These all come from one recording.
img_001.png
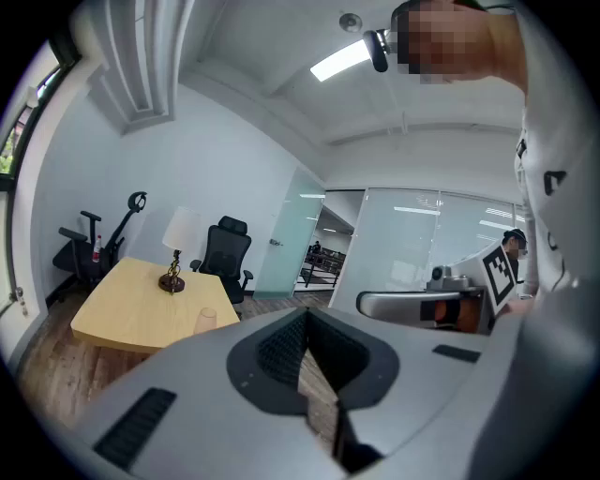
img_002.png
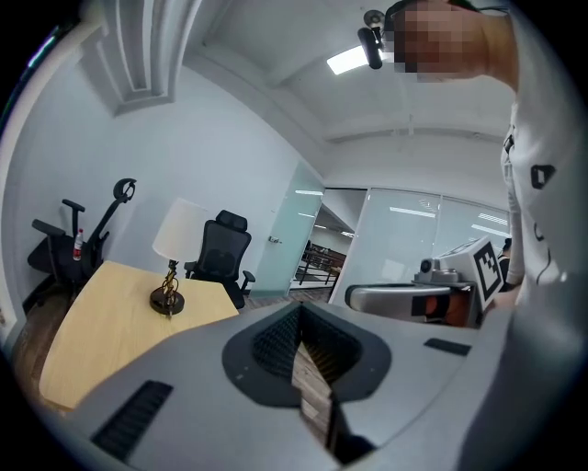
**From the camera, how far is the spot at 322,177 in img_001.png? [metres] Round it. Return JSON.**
{"estimate_m": 2.8}

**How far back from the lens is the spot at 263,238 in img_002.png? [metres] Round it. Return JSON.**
{"estimate_m": 2.0}

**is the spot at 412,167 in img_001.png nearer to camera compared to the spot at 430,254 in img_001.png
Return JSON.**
{"estimate": false}

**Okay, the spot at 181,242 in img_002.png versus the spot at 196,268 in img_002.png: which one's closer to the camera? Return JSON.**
{"estimate": "spot at 181,242 in img_002.png"}

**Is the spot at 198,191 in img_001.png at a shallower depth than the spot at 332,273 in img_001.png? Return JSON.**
{"estimate": true}

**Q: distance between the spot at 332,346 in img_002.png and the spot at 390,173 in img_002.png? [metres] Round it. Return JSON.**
{"estimate_m": 2.5}

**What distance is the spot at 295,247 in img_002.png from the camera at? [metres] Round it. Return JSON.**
{"estimate_m": 2.5}

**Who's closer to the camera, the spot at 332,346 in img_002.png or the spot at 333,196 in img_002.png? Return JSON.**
{"estimate": "spot at 332,346 in img_002.png"}

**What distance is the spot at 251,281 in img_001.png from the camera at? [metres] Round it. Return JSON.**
{"estimate_m": 2.1}

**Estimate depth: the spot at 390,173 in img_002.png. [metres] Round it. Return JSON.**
{"estimate_m": 1.9}

